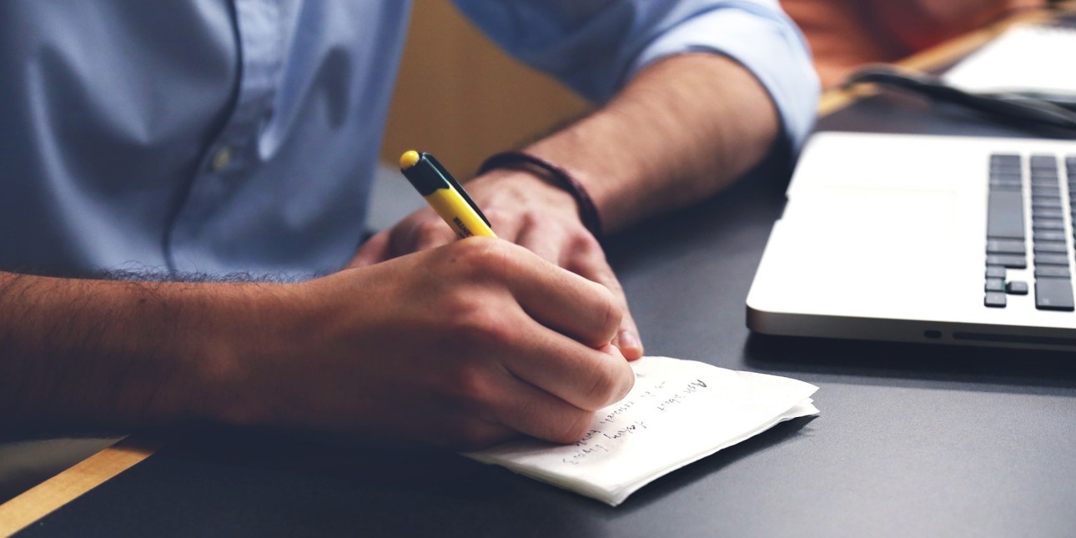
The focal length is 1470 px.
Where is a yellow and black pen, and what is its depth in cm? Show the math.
Location: (444, 195)
Edge pixels: (404, 153), (485, 236)
Apparent size = √((485 - 404)² + (236 - 153)²) = 116 px
Physical size ≈ 4.0 cm
Depth = focal length × physical size / apparent size = 1470 × 4.0 / 116 = 50.7 cm
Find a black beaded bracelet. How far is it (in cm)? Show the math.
Location: (551, 178)
Edge pixels: (498, 153), (600, 219)
Apparent size = √((600 - 498)² + (219 - 153)²) = 121 px
Physical size ≈ 5.7 cm
Depth = focal length × physical size / apparent size = 1470 × 5.7 / 121 = 69.2 cm
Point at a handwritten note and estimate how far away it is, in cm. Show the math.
Location: (659, 429)
Edge pixels: (465, 455), (813, 386)
Apparent size = √((813 - 465)² + (455 - 386)²) = 355 px
Physical size ≈ 12.0 cm
Depth = focal length × physical size / apparent size = 1470 × 12.0 / 355 = 49.7 cm
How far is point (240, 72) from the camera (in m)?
0.725
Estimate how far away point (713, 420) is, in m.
0.500
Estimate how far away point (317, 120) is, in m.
0.820
